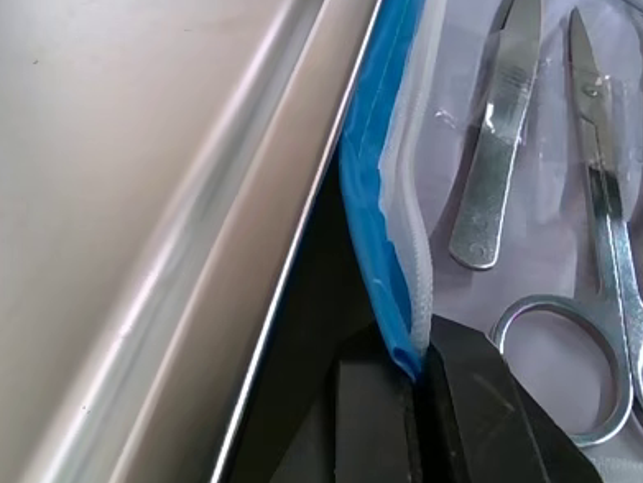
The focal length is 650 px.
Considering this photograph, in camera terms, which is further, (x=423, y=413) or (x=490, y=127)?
(x=490, y=127)

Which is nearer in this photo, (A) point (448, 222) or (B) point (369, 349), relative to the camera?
(B) point (369, 349)

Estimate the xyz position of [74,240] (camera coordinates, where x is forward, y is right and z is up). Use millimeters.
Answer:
(112, -42, 0)

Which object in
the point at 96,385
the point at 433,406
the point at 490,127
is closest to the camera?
the point at 433,406

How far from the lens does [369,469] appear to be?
0.197 feet

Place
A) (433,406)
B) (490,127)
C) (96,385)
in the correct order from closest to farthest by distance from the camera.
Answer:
1. (433,406)
2. (96,385)
3. (490,127)

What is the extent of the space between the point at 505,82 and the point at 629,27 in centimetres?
5.0

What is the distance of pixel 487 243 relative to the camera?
0.109 metres

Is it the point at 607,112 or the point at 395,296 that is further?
the point at 607,112

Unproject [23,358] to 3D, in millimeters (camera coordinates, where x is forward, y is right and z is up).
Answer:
(96, -44, -17)

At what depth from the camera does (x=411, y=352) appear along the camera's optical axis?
2.98 inches

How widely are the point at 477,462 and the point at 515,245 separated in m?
0.059

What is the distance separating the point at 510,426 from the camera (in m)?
0.065

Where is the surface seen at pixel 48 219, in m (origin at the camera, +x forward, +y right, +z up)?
(0.115, -0.048, 0.004)

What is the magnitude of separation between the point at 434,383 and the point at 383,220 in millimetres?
26

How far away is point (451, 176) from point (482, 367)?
0.053 meters

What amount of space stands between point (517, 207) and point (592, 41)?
0.064 m

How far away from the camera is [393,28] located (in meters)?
0.124

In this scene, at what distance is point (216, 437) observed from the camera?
3.02 inches

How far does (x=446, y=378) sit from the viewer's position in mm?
71

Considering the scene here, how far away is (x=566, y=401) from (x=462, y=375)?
3.4 cm

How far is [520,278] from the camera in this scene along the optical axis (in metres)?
0.108

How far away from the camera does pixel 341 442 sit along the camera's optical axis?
0.205ft
